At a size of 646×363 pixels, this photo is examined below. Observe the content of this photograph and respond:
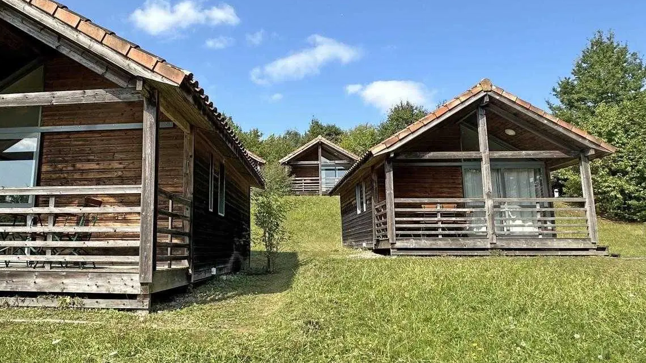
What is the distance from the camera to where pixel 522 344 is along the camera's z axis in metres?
4.87

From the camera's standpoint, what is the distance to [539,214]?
15511 mm

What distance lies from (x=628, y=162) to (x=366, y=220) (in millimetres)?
17746

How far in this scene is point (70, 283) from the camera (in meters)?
5.50

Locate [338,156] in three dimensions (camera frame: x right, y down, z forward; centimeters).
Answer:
(89, -187, 3583)

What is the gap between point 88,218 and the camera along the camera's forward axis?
785cm

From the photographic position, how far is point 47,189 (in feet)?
19.1

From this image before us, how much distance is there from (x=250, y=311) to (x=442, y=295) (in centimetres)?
248

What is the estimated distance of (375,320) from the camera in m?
5.39

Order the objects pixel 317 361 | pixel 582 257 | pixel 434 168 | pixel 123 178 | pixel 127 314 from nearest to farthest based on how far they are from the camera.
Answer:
pixel 317 361
pixel 127 314
pixel 123 178
pixel 582 257
pixel 434 168

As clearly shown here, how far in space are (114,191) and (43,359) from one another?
252 cm

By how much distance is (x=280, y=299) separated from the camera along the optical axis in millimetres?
6796

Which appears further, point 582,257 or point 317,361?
point 582,257

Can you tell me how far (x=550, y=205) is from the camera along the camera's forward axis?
18.5m

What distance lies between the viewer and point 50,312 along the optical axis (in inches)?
205

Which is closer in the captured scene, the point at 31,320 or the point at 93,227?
the point at 31,320

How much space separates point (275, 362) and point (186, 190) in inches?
179

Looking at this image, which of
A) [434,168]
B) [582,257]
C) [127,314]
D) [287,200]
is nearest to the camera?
[127,314]

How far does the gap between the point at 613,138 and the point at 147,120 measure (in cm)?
2871

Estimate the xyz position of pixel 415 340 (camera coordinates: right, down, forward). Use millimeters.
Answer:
(878, 1578, 4861)

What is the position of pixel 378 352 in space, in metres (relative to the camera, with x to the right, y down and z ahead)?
(0.49, 1.60, 4.51)

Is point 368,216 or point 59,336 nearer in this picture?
point 59,336

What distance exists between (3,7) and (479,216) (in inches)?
512
